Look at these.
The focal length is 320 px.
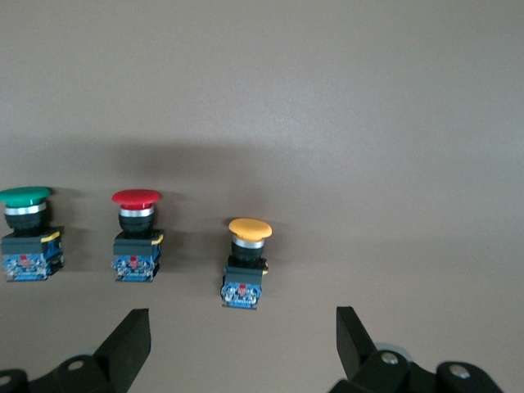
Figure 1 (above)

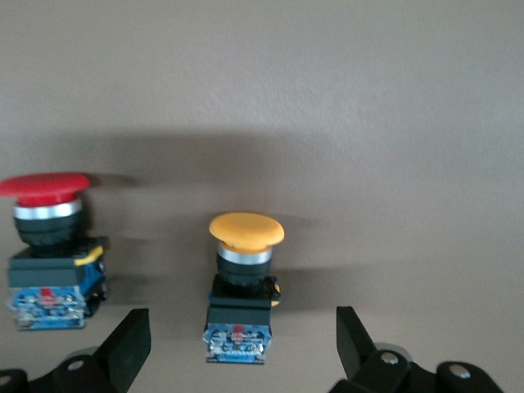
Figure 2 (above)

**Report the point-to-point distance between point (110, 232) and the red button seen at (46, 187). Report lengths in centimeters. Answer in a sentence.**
Measured in 3D, the distance from point (110, 232) to the red button seen at (46, 187) is 4.3 cm.

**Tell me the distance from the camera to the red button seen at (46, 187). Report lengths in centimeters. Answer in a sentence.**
The z-distance from the camera to the red button seen at (46, 187) is 15.3 cm.

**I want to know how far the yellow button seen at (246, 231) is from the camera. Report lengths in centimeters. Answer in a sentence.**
In this image, the depth of the yellow button seen at (246, 231) is roughly 16.5 cm.

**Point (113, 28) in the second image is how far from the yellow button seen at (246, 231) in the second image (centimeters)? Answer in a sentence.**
From the yellow button seen at (246, 231) in the second image to point (113, 28) in the second image it is 12.5 cm.

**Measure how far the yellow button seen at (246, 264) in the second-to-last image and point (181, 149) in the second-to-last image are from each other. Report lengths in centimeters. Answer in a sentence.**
Measured point to point, the yellow button seen at (246, 264) in the second-to-last image and point (181, 149) in the second-to-last image are 12.0 cm apart.

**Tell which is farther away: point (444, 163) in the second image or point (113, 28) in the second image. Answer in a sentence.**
Between point (444, 163) in the second image and point (113, 28) in the second image, the greater distance from the camera belongs to point (444, 163) in the second image.

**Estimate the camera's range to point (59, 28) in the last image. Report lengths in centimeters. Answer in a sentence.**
Looking through the camera, point (59, 28) in the last image is about 16.1 cm away.

